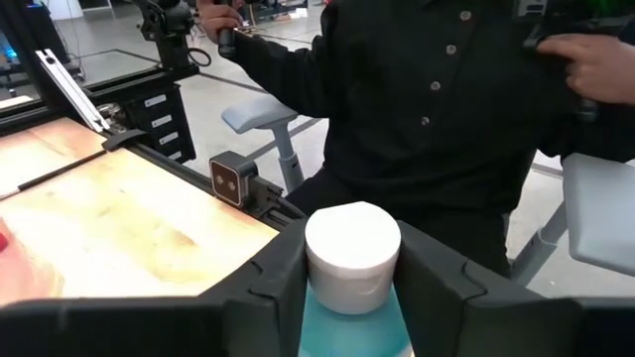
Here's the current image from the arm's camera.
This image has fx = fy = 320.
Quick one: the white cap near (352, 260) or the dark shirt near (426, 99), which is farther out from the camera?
the dark shirt
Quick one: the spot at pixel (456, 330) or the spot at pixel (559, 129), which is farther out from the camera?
the spot at pixel (559, 129)
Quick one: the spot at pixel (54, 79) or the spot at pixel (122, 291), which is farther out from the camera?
the spot at pixel (54, 79)
